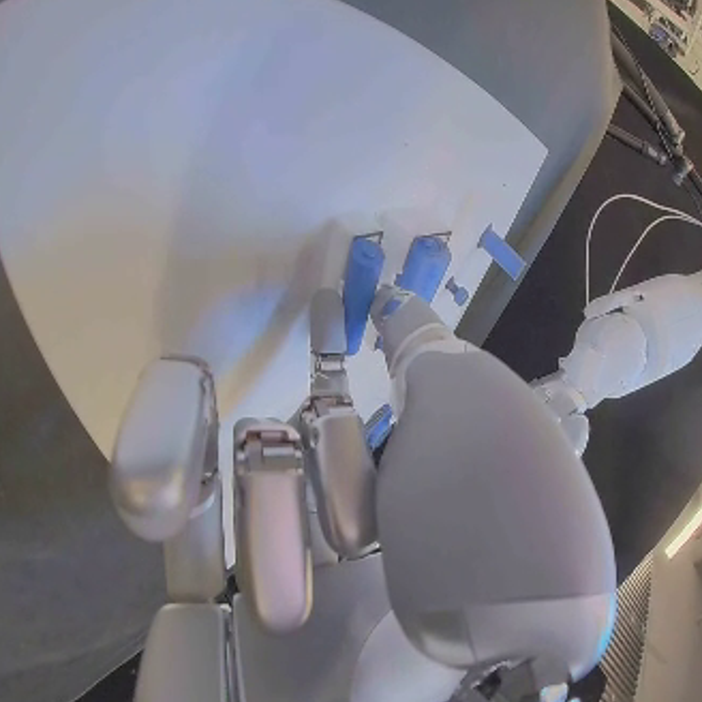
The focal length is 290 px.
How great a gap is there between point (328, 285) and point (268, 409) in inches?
2.76

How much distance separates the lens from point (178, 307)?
0.295ft

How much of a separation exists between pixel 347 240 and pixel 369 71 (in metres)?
0.06

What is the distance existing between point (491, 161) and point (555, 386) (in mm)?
299

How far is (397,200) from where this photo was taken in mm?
139

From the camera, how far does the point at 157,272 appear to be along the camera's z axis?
0.255ft

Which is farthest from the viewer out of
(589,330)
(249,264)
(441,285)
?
(589,330)

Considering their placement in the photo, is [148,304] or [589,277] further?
[589,277]

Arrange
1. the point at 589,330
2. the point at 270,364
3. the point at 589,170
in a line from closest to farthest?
the point at 270,364 < the point at 589,330 < the point at 589,170

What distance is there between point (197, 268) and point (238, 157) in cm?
3.1

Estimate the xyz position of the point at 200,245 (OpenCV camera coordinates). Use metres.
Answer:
(-0.048, -0.027, 0.084)

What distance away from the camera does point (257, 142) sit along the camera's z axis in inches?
3.09

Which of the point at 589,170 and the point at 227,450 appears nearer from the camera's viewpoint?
the point at 227,450

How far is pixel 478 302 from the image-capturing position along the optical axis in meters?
0.42

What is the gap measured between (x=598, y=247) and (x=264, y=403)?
0.75 meters

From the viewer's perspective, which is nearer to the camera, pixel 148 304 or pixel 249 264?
pixel 148 304

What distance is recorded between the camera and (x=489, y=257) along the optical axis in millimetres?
311

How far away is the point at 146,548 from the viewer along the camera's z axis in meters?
0.15

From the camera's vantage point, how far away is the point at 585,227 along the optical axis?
0.52 m

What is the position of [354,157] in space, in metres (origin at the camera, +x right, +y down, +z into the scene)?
(0.000, -0.061, 0.107)

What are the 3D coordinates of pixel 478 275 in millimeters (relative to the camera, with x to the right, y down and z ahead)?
(147, -74, 315)

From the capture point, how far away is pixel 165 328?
90mm

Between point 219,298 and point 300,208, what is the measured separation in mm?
40
